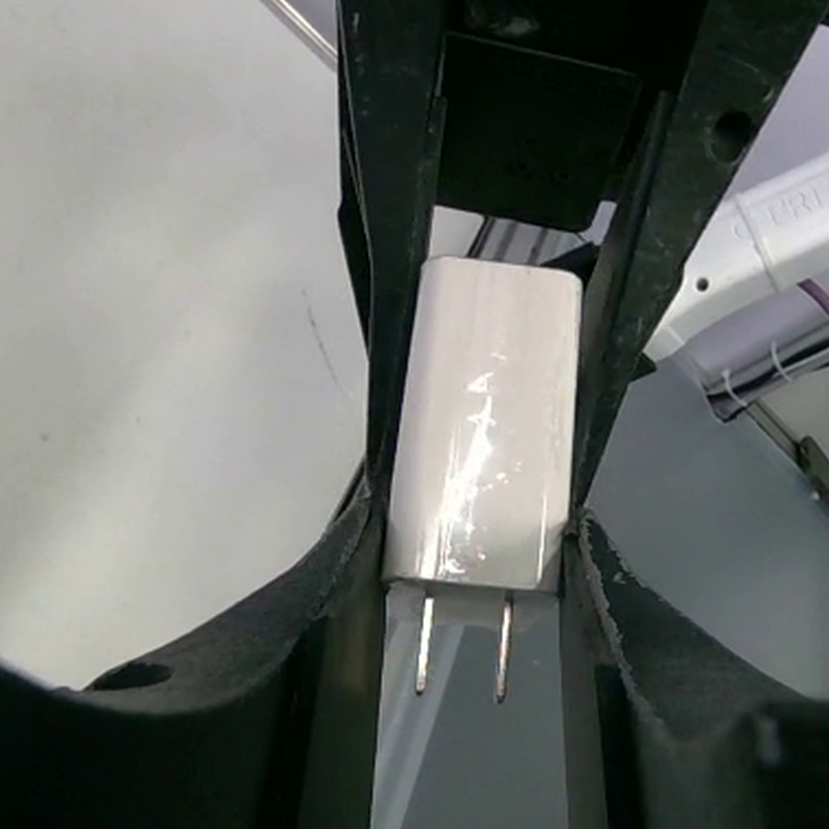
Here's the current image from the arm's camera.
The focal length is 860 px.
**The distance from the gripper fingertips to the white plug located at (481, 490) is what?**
0.013 m.

